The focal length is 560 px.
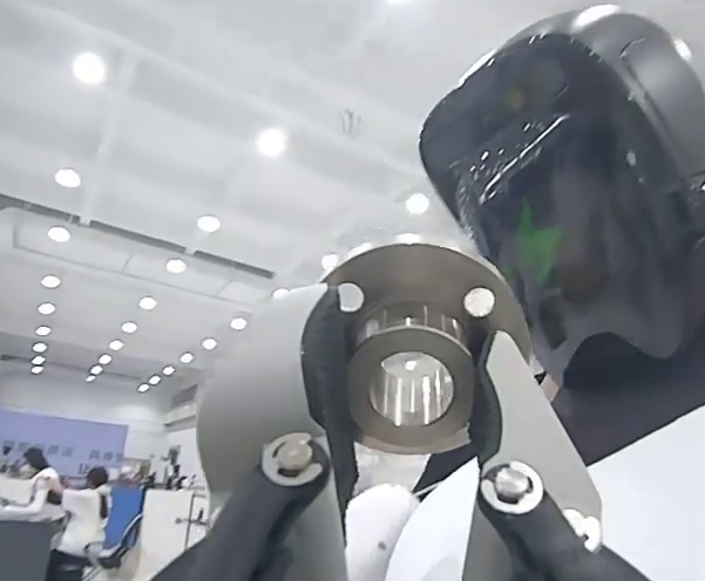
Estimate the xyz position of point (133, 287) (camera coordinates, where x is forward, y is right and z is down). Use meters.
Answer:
(8.452, -3.185, -0.033)

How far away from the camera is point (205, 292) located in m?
8.627

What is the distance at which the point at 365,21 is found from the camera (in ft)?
16.845

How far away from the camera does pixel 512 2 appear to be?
4818mm

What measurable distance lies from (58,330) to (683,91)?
9247mm

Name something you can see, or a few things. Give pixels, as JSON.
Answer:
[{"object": "flanged metal hub", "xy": [412, 375]}]

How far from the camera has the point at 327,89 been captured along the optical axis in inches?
228.50

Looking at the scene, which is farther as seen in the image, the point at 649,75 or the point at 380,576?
the point at 380,576

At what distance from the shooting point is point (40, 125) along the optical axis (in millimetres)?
6614

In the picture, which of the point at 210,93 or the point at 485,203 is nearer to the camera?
the point at 485,203

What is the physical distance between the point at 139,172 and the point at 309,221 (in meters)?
2.127

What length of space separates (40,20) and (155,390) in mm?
4976

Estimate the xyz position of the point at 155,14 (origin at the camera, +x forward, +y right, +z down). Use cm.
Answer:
(530.1, -174.2, -244.1)

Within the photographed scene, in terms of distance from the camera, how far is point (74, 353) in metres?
8.377

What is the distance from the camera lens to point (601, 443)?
1.012ft

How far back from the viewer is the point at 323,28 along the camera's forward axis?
5243 millimetres

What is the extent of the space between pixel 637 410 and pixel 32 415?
8632 mm
